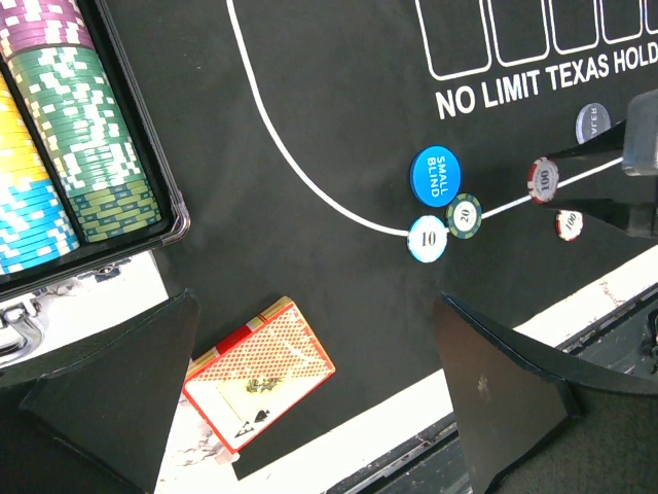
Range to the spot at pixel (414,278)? Approx. 13.6 inches
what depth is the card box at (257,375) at Approx. 10.7 inches
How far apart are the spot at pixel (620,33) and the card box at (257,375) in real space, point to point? Approx. 20.0 inches
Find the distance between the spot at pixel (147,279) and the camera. Approx. 10.1 inches
